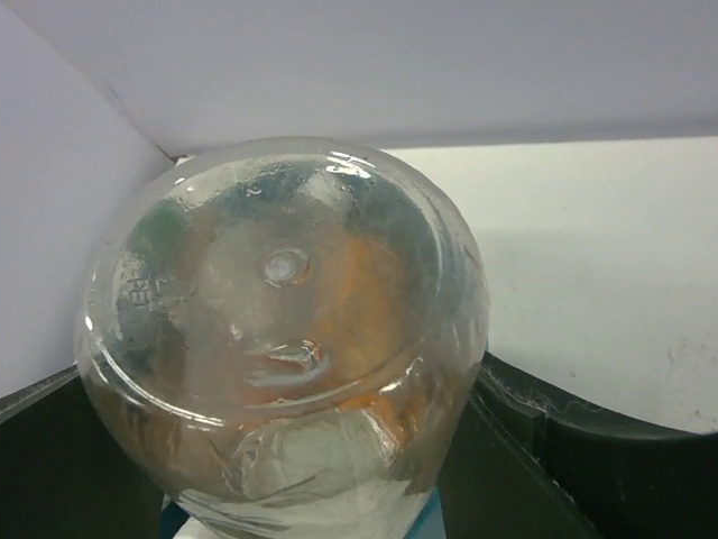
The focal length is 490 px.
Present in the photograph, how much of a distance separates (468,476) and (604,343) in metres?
0.414

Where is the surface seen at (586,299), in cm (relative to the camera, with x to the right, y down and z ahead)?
(21.9, 2.9, 49.4)

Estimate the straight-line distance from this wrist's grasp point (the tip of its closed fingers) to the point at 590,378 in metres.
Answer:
0.391

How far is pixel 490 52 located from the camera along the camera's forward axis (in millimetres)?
518

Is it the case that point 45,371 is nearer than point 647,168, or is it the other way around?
point 647,168

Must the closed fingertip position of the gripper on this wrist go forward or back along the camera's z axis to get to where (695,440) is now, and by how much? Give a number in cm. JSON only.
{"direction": "back", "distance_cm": 10.1}

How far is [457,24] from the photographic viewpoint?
1.634ft

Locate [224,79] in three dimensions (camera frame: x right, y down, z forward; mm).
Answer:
(-189, -267, 667)

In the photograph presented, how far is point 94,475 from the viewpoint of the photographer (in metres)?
0.079

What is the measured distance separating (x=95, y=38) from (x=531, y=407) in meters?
0.787

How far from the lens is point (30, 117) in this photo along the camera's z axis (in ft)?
2.218

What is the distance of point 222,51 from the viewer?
617 millimetres

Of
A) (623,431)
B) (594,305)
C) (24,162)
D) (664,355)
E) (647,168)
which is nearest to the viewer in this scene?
(623,431)

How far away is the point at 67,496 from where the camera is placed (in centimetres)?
7.1

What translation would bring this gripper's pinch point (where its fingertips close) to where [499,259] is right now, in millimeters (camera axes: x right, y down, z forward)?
(170, -28, 400)

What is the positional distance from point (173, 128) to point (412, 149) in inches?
16.71

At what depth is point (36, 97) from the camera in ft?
2.231

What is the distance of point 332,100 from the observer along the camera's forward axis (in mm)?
647

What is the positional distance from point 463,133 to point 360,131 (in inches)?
5.73

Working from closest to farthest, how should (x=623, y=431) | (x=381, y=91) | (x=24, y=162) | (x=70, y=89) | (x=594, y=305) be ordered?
(x=623, y=431) < (x=594, y=305) < (x=381, y=91) < (x=24, y=162) < (x=70, y=89)

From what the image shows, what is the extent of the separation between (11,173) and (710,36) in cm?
83.9

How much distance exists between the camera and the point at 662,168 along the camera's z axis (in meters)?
0.532

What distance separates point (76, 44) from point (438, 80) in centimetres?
53.3

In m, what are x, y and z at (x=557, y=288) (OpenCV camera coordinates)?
(0.197, 0.019, 0.509)

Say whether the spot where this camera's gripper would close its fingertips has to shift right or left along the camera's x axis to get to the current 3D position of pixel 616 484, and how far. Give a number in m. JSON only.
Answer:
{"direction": "right", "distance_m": 0.047}

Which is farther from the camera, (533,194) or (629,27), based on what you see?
(533,194)
